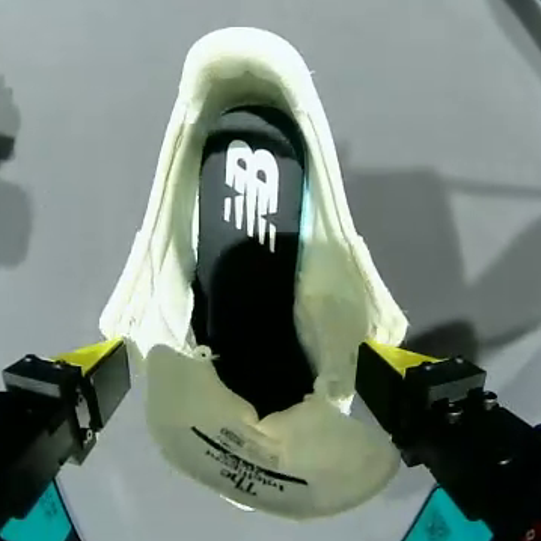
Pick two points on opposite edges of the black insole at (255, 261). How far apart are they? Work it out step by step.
Actual size ≈ 5.6 cm
Edges: (197, 264), (297, 260)
Size in pixels = √((297 - 197)² + (264 - 260)²) = 100 px
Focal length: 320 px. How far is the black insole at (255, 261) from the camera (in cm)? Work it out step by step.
Distance from the camera = focal length × actual size / size in pixels = 320 × 5.6 / 100 = 17.9 cm
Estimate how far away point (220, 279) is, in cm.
17.6
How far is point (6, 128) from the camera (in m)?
0.21
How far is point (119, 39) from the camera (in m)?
0.21
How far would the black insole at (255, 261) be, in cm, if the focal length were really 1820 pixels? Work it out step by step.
Distance from the camera = focal length × actual size / size in pixels = 1820 × 5.6 / 100 = 101.9 cm
